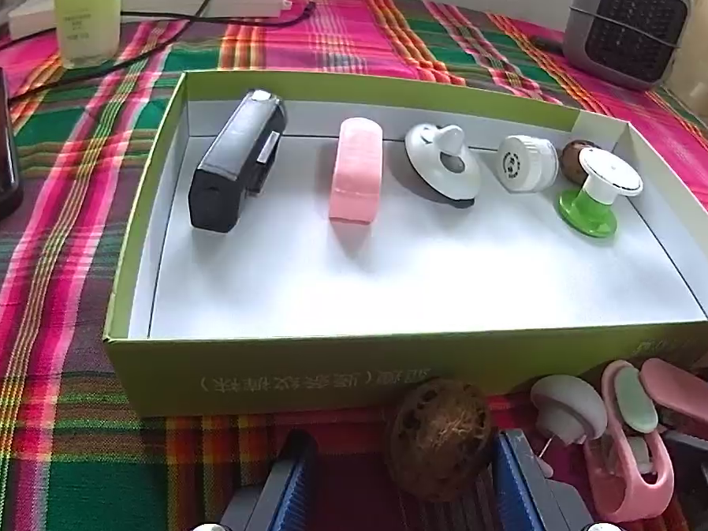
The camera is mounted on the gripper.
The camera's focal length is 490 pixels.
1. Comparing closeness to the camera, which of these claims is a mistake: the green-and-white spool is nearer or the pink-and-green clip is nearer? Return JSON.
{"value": "the green-and-white spool is nearer"}
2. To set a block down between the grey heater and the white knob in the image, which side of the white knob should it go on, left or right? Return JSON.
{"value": "right"}
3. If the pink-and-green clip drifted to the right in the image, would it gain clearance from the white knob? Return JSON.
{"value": "yes"}
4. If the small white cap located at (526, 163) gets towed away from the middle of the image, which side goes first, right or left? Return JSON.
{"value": "right"}
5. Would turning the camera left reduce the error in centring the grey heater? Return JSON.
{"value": "no"}
